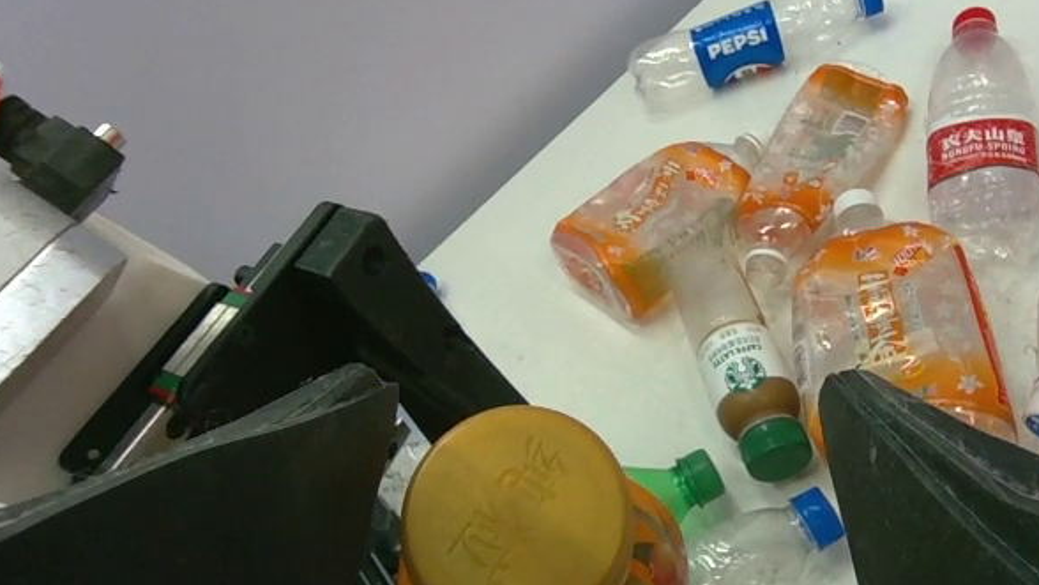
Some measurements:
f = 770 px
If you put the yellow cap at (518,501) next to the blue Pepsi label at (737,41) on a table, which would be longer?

The blue Pepsi label.

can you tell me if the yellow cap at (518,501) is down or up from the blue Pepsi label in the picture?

Down.

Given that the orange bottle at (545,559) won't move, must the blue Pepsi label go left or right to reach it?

Left.

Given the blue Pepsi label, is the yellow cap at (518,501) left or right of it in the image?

Left.

